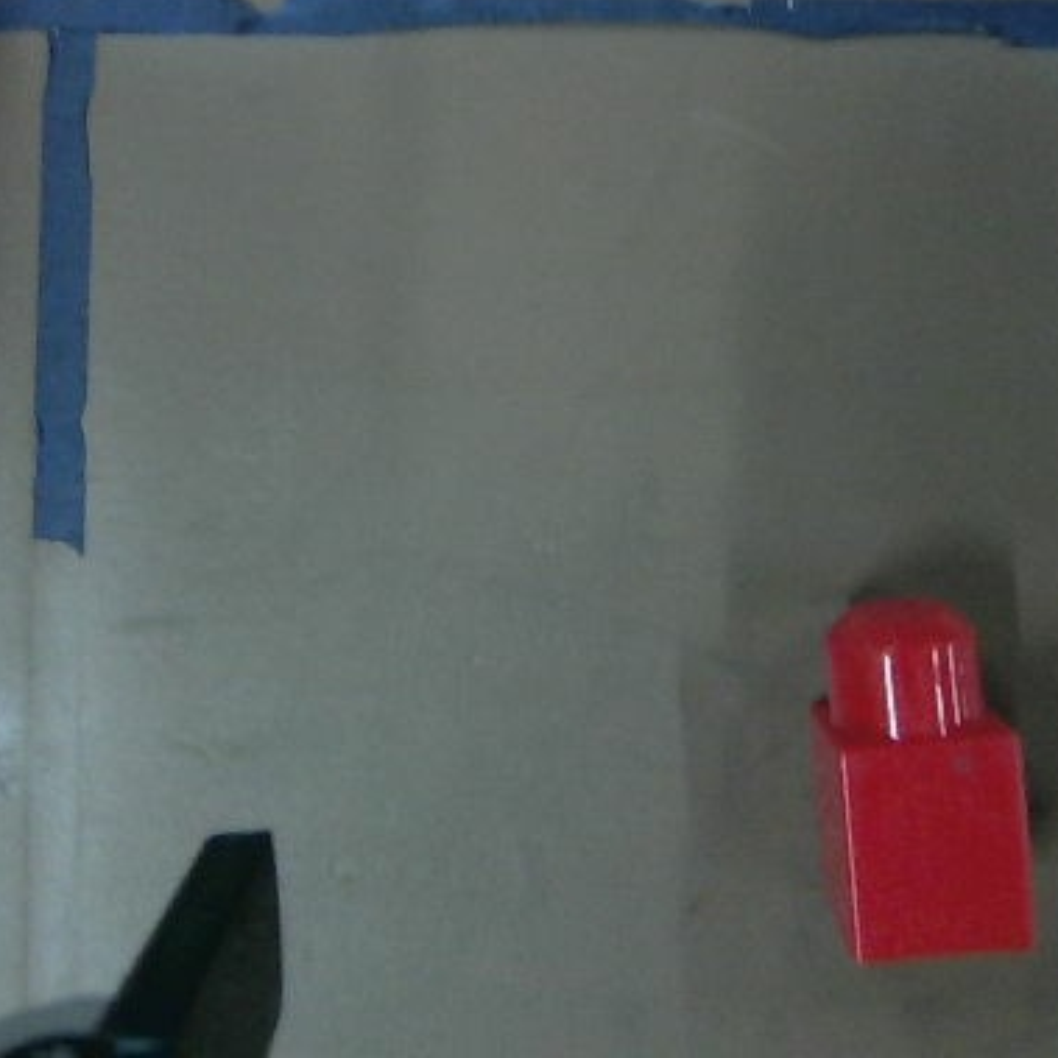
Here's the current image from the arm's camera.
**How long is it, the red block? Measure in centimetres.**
5.9

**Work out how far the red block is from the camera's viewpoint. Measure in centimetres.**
21.7

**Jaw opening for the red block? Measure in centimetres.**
3.4

